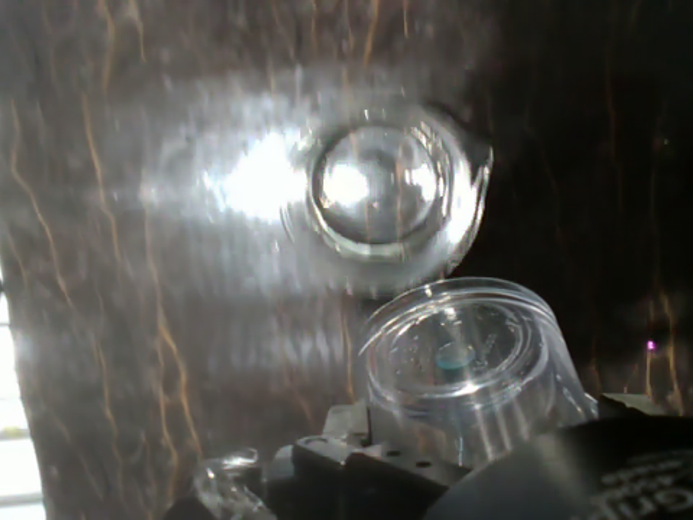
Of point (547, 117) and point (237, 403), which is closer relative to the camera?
point (547, 117)

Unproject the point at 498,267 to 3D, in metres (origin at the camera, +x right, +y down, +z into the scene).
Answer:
(0.090, 0.005, 0.384)

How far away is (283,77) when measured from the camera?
0.370 metres

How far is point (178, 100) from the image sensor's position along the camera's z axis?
0.374m

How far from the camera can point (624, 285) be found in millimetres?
384

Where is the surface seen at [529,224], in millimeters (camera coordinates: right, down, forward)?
(107, -21, 380)

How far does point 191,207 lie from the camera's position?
1.258 feet

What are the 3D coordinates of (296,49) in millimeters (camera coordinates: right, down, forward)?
(-28, -117, 368)

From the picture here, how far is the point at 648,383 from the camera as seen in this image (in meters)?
0.393

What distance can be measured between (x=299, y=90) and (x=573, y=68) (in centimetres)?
15.5

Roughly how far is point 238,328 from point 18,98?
0.588 feet

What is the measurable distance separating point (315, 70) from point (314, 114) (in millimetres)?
24

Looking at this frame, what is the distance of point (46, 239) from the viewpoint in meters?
0.389

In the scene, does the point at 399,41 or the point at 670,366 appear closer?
the point at 399,41

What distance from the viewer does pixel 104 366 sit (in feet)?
1.311

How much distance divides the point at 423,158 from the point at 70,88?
0.203m

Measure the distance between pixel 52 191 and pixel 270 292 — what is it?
0.450ft

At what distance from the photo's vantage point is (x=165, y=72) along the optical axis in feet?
1.220

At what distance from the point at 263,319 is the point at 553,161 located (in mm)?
194

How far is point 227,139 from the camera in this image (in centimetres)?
37.7

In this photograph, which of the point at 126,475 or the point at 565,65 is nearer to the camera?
the point at 565,65
